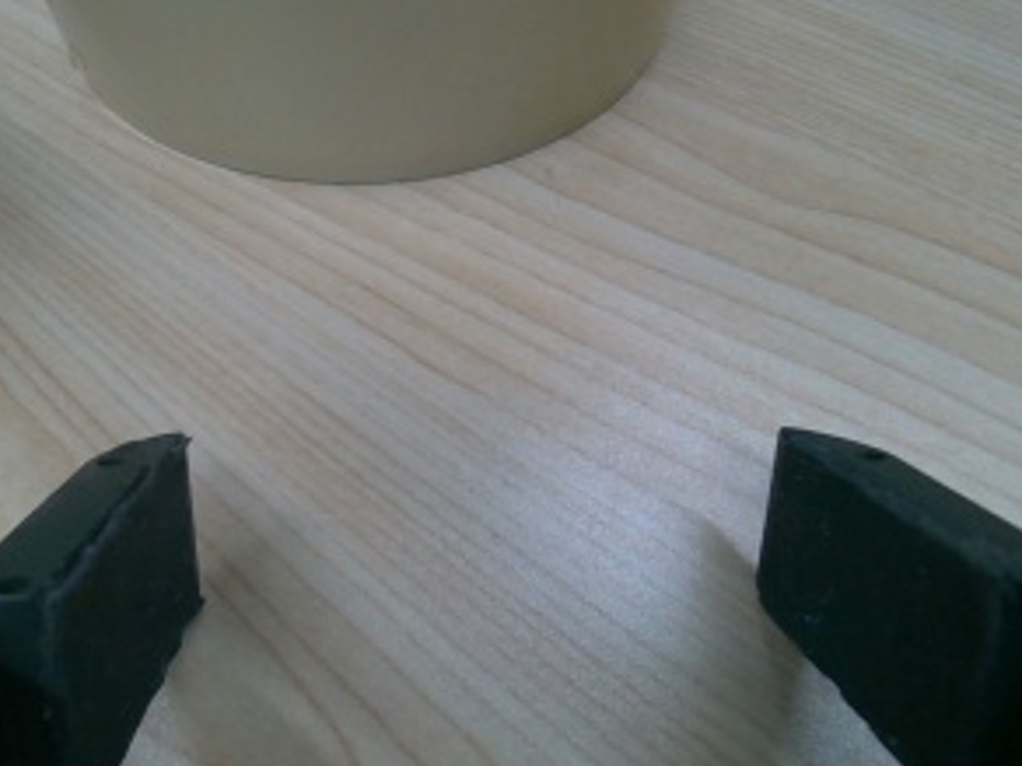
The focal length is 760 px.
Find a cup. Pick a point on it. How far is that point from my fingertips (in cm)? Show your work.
Where the fingertips would meet: pixel (471, 478), depth ≈ 11.2 cm
Cup: pixel (344, 92), depth ≈ 12.2 cm
Ahead = object depth - fingertip depth = 12.2 - 11.2 = 1.0 cm
Right of the fingertips ≈ -2.0 cm
Down from the fingertips ≈ -6.1 cm
Straight-line distance = √(ahead² + right² + down²) = √(1.0² + (-2.0)² + (-6.1)²) = 6.5 cm
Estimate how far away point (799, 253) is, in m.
0.132
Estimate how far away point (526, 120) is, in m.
0.136
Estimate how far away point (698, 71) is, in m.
0.155
